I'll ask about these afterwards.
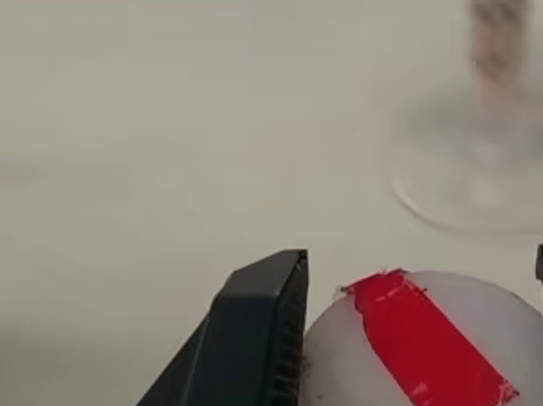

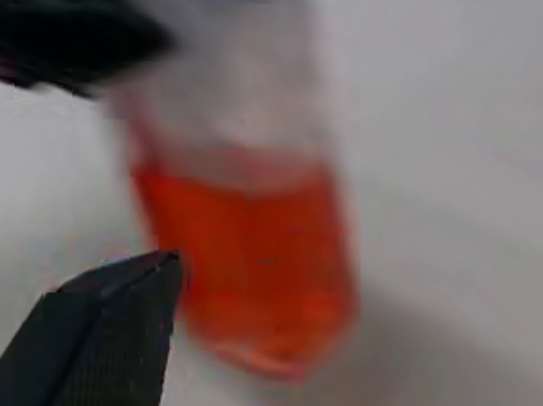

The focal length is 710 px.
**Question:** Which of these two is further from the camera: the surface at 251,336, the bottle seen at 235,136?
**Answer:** the surface at 251,336

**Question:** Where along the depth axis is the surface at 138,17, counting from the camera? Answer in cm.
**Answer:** I'd say 18.2cm.

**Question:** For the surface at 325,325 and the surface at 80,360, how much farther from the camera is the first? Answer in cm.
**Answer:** That's about 15.9cm.

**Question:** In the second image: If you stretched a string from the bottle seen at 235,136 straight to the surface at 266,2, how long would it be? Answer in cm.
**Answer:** I get 3.7cm.

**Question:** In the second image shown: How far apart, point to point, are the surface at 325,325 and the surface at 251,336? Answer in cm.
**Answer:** Roughly 2.4cm.

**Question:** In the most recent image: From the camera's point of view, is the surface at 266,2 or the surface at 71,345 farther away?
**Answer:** It's the surface at 266,2.

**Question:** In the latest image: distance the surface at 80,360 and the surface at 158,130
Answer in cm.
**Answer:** I'd say 14.2cm.

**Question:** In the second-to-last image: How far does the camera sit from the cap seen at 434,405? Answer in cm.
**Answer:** I'd estimate 7.7cm.

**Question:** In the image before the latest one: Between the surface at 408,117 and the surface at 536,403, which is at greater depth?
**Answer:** The surface at 408,117 is further away.

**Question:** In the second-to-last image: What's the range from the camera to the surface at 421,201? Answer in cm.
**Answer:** That's 20.6cm.

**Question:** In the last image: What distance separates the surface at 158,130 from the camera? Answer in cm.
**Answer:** I'd say 20.7cm.

